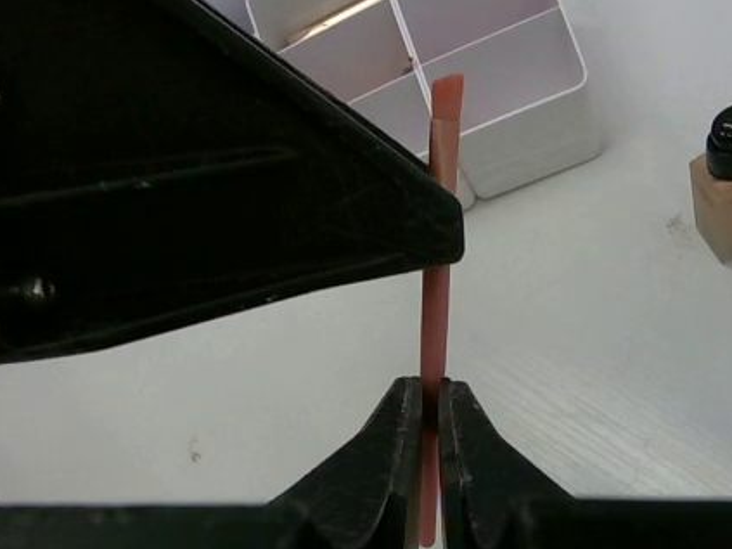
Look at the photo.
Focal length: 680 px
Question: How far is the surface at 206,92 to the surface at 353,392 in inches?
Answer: 13.9

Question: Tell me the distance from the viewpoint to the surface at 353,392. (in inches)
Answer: 17.7

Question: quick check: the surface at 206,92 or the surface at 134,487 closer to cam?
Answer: surface at 206,92

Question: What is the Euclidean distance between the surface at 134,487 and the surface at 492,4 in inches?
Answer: 16.4

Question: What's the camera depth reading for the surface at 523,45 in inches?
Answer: 16.6

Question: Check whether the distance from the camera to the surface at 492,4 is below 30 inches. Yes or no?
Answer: yes

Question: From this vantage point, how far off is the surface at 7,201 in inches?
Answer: 4.3

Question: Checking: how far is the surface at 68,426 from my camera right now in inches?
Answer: 21.8

